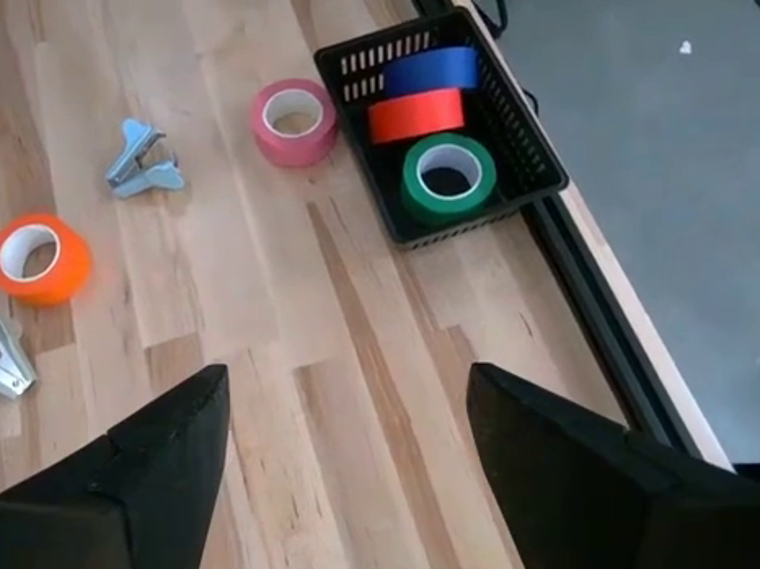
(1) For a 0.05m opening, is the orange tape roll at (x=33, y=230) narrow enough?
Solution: no
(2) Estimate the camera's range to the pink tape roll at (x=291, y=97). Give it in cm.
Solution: Maybe 39.0cm.
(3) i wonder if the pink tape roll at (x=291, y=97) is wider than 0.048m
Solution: yes
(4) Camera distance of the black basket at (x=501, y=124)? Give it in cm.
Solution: The black basket at (x=501, y=124) sits about 35.2cm away.
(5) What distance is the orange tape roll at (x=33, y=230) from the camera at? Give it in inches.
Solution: Around 14.4in.
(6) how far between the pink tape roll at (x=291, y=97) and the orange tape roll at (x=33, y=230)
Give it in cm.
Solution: Roughly 20.8cm.
